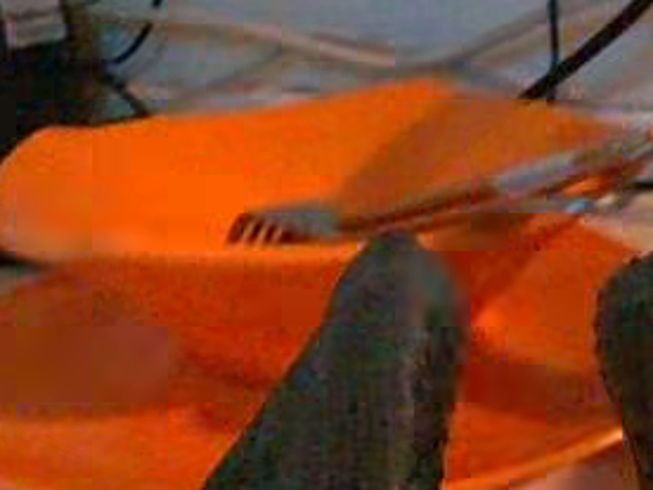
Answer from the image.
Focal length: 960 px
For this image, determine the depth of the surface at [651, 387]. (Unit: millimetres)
83 millimetres
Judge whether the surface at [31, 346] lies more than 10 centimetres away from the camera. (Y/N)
Y
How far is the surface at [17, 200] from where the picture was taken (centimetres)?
28 centimetres
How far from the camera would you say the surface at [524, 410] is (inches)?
10 inches
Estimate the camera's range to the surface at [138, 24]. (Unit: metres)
0.56 metres
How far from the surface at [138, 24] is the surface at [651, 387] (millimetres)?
516 millimetres
